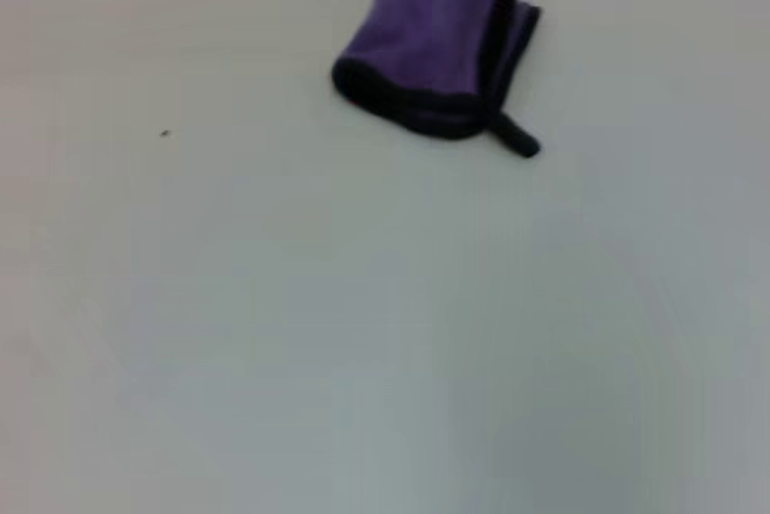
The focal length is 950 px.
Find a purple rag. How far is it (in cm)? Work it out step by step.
Position in the image: (429, 55)
Edges: (333, 66), (517, 66)
Size in the image = 517 − 333 = 184 px
True size ≈ 11.0 cm
Depth = focal length × true size ÷ size in the image = 950 × 11.0 ÷ 184 = 56.8 cm
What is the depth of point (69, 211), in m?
0.543
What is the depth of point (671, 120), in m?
0.575
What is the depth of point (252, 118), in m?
0.571
